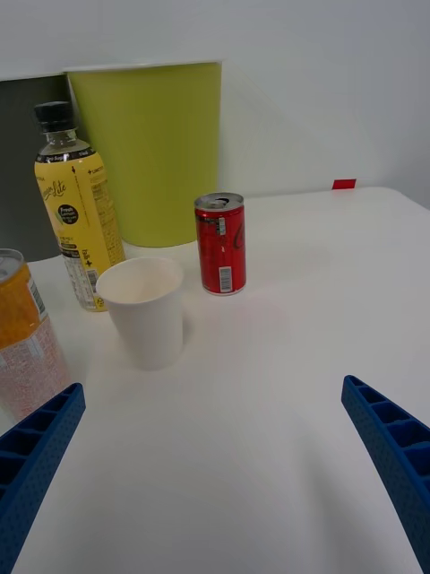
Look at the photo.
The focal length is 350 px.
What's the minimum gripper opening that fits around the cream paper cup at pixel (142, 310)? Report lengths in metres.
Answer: 0.061 m.
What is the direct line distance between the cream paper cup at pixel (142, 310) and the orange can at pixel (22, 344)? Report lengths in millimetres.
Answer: 83 mm.
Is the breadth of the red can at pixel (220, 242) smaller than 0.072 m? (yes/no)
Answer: Yes.
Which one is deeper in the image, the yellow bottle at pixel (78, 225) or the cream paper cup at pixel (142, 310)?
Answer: The yellow bottle.
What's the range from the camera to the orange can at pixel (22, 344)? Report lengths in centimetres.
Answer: 22.2 cm.
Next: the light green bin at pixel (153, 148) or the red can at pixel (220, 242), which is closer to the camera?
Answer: The red can.
